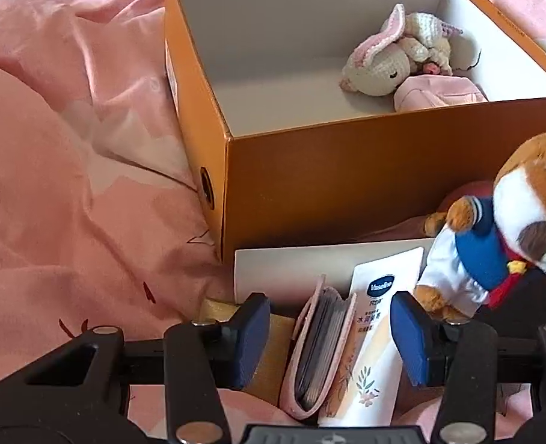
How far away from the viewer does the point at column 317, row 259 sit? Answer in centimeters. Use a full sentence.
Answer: The point at column 317, row 259 is at a depth of 26.9cm.
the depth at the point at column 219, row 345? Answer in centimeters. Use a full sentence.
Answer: From the viewpoint of this photo, the point at column 219, row 345 is 10.8cm away.
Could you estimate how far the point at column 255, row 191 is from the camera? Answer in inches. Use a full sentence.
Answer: From where the picture was taken, the point at column 255, row 191 is about 9.5in away.
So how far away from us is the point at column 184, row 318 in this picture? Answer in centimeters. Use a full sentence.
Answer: Seen from the camera, the point at column 184, row 318 lies at a depth of 29.2cm.
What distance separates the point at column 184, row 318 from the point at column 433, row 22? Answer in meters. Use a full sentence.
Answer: The Euclidean distance from the point at column 184, row 318 to the point at column 433, row 22 measures 0.332m.
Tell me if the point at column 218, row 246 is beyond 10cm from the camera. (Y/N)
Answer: Y
